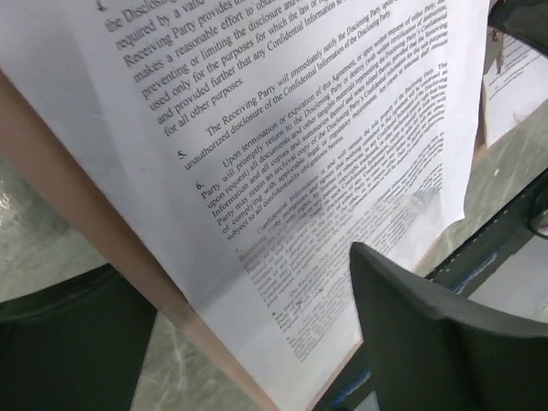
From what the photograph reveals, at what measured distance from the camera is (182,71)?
114mm

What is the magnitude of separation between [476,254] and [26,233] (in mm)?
470

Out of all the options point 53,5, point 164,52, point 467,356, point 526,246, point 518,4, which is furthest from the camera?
point 526,246

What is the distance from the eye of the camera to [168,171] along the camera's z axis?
0.12 meters

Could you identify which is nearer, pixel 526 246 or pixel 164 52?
pixel 164 52

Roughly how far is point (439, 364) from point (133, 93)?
0.353 feet

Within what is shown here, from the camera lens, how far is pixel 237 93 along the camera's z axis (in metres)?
0.13

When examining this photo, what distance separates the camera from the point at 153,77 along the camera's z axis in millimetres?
108

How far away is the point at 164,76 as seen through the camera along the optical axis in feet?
0.36

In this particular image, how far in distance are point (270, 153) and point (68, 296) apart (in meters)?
0.09

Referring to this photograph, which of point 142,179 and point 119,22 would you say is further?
point 142,179

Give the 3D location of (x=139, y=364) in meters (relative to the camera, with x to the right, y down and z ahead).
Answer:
(-0.047, 0.056, 0.122)

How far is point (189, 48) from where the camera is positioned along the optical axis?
112 mm

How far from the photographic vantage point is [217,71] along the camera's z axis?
12.0 cm

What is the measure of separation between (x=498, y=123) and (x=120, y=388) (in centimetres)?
36.8

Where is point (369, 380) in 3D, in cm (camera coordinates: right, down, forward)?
(11.5, 21.1, 41.8)

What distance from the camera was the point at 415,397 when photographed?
83mm

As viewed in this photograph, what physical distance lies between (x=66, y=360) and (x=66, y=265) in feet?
0.33

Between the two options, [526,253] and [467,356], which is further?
[526,253]

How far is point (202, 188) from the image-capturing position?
0.435 ft

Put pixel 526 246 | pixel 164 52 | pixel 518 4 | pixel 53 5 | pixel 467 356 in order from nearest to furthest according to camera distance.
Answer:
1. pixel 467 356
2. pixel 53 5
3. pixel 164 52
4. pixel 518 4
5. pixel 526 246

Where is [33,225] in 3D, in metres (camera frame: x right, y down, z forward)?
(-0.103, 0.009, 0.148)

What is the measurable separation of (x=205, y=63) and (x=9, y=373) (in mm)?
99
